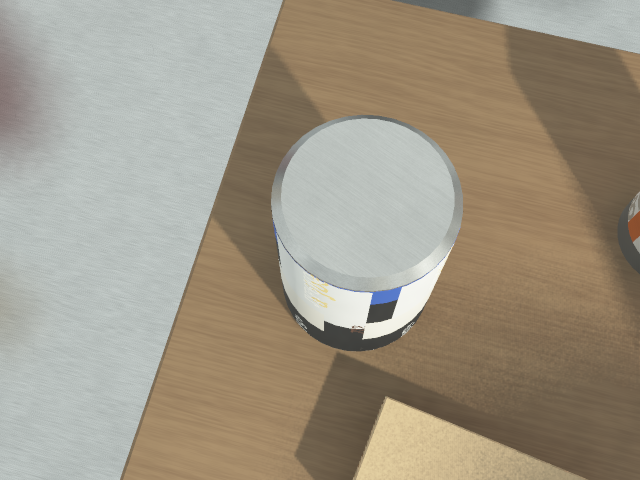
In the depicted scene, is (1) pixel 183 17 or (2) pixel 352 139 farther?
(1) pixel 183 17

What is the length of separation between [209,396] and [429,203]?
15.5cm

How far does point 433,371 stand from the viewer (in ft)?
1.25

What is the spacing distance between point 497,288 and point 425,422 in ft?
0.30

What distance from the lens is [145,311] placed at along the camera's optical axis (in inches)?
50.01

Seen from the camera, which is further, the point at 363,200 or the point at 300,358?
the point at 300,358

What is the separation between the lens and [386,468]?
33.2 cm

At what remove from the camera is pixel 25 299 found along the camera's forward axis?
4.191 ft

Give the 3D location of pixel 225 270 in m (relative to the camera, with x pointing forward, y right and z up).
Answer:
(0.399, -0.049, -0.016)

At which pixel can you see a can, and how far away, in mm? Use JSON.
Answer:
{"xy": [363, 228], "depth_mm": 289}

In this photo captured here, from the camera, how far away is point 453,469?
1.089 feet

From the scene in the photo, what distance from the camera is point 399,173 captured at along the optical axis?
0.30 metres

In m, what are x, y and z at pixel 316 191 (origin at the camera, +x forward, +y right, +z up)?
(0.294, -0.001, 0.018)

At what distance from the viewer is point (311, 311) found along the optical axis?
33.7cm

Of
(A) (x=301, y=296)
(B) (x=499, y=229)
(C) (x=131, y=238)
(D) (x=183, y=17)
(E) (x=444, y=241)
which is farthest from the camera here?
(D) (x=183, y=17)

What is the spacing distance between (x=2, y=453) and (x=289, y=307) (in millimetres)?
984

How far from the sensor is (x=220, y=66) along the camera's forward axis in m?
1.44

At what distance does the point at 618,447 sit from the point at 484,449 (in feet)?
0.26
